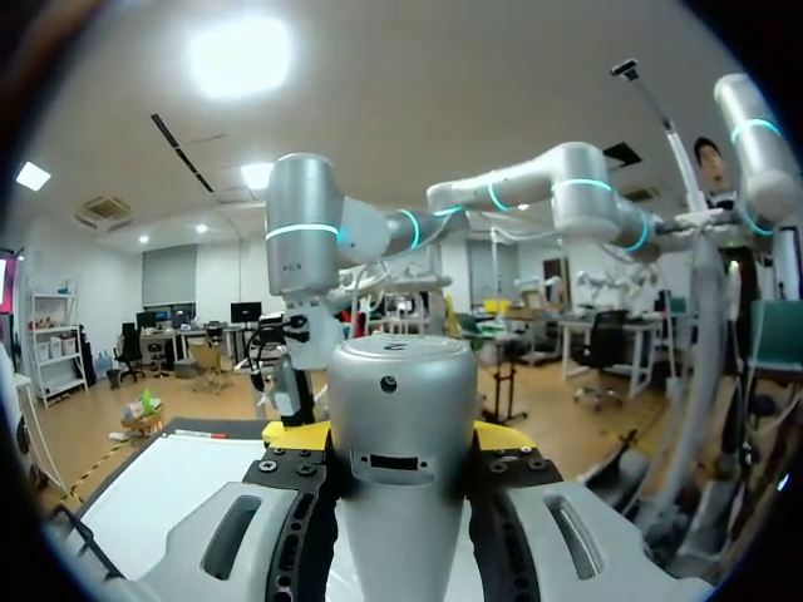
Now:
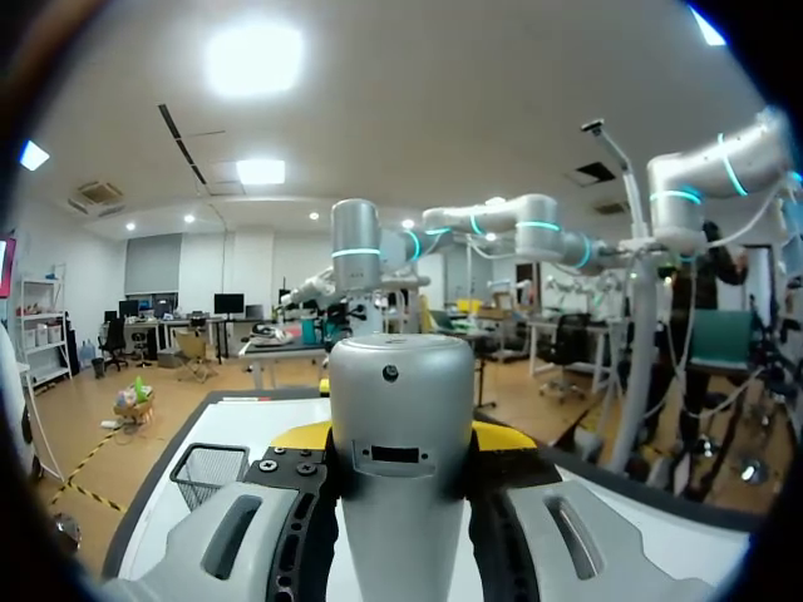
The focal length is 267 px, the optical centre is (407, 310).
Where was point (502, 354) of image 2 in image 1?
[533, 356]
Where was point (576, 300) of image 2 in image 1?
[608, 296]
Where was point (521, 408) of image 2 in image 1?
[554, 417]
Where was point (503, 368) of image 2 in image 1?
[535, 372]
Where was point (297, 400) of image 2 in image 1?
[256, 441]
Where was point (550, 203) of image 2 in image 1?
[595, 154]
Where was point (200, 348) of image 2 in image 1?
[214, 358]
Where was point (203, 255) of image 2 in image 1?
[220, 264]
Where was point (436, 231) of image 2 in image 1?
[444, 211]
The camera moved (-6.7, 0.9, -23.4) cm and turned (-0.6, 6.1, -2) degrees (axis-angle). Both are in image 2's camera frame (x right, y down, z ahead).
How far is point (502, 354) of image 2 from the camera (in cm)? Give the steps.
In image 1: (533, 356)
Lens distortion: too large to triangulate
Estimated depth ≈ 409.2 cm
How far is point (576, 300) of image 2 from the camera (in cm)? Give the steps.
In image 1: (608, 296)
Lens distortion: too large to triangulate
Estimated depth ≈ 319.6 cm
